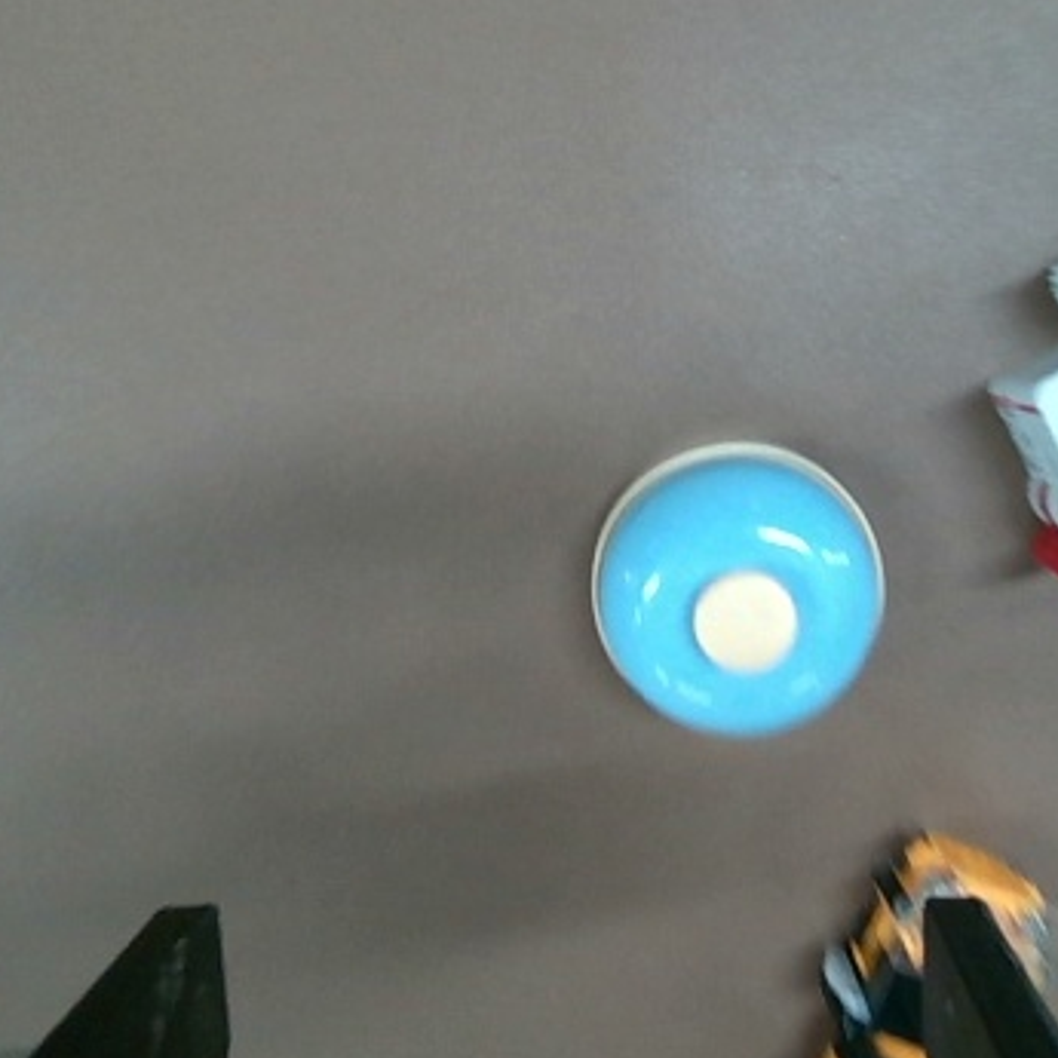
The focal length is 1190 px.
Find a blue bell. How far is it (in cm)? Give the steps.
Position in the image: (740, 593)
Edge pixels: (634, 484), (842, 692)
Span in the image = √((842 - 634)² + (692 - 484)²) = 294 px
True span ≈ 6.1 cm
Distance from the camera = focal length · true span / span in the image = 1190 · 6.1 / 294 = 24.7 cm
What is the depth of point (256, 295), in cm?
26.4
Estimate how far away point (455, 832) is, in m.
0.278
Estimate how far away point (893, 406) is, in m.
0.265
